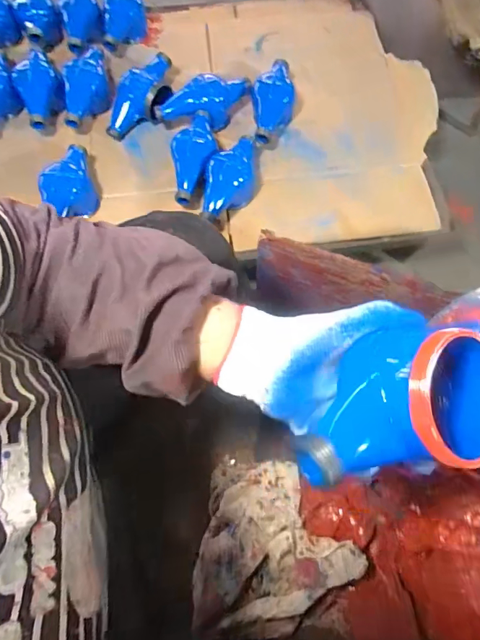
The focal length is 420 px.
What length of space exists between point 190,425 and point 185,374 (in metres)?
0.50

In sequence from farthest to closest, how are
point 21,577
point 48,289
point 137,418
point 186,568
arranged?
point 137,418, point 186,568, point 48,289, point 21,577

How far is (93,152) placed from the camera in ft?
2.75

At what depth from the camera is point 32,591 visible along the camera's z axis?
236 mm

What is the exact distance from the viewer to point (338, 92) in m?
0.83

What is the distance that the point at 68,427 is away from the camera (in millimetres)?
289

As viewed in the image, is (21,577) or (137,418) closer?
(21,577)

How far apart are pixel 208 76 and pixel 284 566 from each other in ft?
2.76

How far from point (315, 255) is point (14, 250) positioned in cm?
38.9

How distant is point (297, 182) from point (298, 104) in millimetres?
179

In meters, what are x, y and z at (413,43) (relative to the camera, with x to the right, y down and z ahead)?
(0.601, -0.956, 1.348)

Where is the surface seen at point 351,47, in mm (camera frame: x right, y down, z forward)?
(242, -590, 851)

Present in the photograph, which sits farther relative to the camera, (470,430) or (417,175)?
(417,175)

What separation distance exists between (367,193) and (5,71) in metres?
0.73

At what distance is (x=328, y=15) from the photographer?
0.88 meters

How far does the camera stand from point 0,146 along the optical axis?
842 millimetres

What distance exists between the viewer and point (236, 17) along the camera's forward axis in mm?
897

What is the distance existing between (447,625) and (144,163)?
84.6 cm

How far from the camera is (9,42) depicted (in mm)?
905

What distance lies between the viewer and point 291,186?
2.539ft

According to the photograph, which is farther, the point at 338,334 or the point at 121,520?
the point at 121,520

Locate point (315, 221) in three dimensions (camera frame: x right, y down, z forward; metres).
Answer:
(0.136, -0.180, 0.739)

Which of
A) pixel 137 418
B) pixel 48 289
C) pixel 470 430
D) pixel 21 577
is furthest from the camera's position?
pixel 137 418
